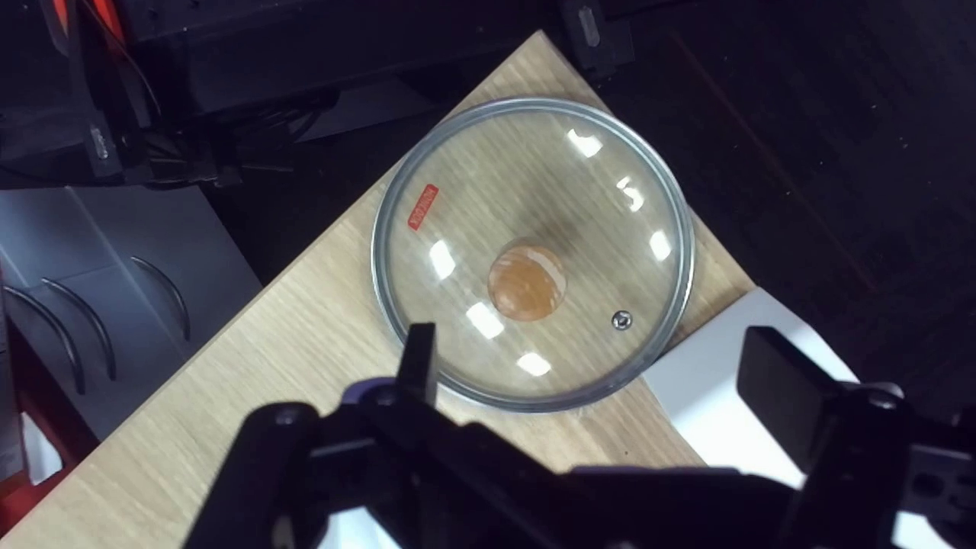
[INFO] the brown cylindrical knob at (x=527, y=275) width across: 3.6 cm
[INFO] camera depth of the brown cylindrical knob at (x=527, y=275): 25.8 cm
